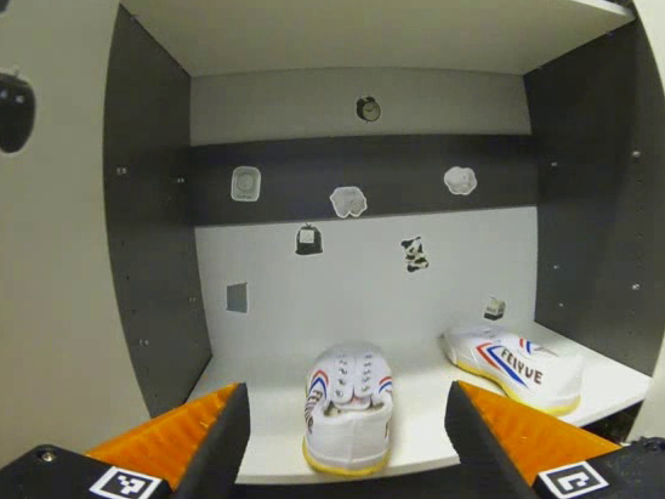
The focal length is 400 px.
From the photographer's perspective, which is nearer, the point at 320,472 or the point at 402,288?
the point at 320,472

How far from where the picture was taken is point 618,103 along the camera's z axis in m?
0.306

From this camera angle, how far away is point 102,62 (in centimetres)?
22.5

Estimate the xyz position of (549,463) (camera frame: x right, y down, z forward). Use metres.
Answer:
(0.061, 0.072, 0.083)

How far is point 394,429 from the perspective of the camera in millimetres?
326

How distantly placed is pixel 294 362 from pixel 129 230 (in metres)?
0.306

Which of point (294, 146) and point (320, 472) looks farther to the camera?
point (294, 146)

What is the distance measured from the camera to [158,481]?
7.4 cm

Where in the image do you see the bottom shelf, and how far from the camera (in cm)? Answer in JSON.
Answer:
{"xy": [416, 437], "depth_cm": 30.8}

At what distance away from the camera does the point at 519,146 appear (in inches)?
19.82

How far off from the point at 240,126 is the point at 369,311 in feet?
1.092

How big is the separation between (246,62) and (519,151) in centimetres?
40.8

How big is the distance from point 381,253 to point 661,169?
36.7 centimetres

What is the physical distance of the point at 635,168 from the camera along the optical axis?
12.03 inches

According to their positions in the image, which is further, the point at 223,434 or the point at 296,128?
the point at 296,128

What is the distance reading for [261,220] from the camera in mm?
497

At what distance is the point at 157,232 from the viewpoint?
0.360m

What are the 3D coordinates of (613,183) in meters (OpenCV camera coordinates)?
(0.315, -0.076, 0.347)
